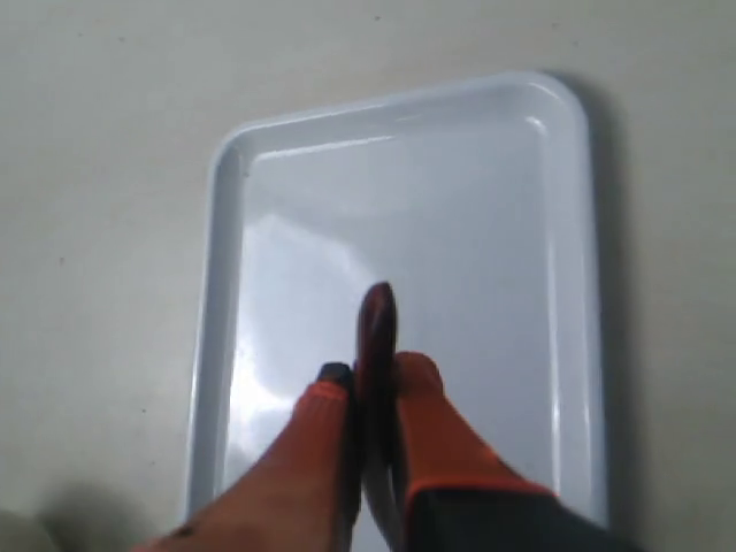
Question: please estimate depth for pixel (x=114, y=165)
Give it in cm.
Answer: 35.5cm.

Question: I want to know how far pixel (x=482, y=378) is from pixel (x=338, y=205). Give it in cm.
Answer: 10.4cm.

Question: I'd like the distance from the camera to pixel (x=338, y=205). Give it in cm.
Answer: 26.9cm.

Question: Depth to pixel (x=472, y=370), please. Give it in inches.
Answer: 9.0in.

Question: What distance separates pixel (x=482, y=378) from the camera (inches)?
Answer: 8.9in.

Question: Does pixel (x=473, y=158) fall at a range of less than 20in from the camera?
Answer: Yes.

